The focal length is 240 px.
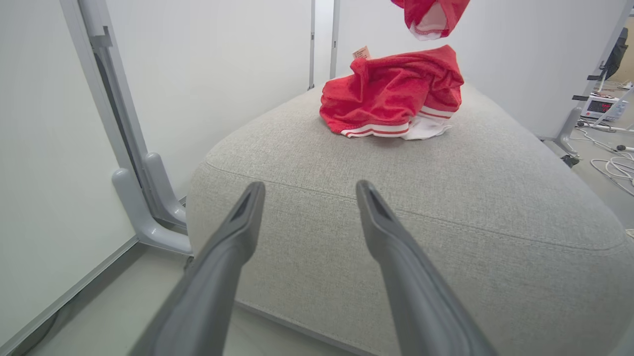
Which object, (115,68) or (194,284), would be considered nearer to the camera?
(194,284)

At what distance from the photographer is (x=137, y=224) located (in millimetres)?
542

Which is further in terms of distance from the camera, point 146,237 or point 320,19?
point 320,19

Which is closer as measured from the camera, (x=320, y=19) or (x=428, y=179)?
(x=428, y=179)

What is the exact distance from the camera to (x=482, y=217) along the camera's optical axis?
234mm

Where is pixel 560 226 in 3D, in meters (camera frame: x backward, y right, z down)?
(-0.221, 0.232, 0.054)

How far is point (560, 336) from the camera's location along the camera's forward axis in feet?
0.696

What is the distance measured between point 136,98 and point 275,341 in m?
0.564

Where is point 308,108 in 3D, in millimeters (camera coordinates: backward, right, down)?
(-465, -16, -120)

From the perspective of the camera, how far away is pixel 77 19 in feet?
1.220

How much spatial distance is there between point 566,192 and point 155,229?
741 mm

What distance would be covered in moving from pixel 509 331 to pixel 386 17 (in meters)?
1.291

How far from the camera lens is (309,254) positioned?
0.921ft

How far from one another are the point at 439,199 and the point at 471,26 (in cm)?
119.1

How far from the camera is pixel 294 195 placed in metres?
0.282

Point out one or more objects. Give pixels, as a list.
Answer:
- grey seat (396, 207)
- red display (599, 105)

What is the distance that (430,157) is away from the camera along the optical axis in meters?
0.297

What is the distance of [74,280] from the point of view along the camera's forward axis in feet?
1.408
